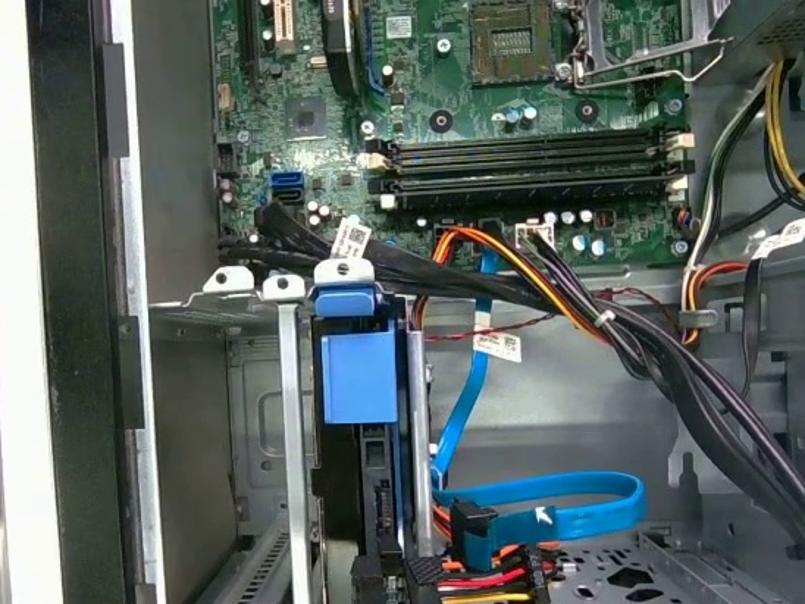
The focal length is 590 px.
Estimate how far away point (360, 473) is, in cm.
17.7
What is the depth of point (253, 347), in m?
0.33
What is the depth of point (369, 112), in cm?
30.9
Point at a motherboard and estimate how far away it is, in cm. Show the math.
Location: (410, 116)
Endpoints: (218, 132), (686, 132)
Size in pixels = 686 − 218 = 468 px
Physical size ≈ 23.9 cm
Depth = focal length × physical size ÷ size in pixels = 590 × 23.9 ÷ 468 = 30.1 cm
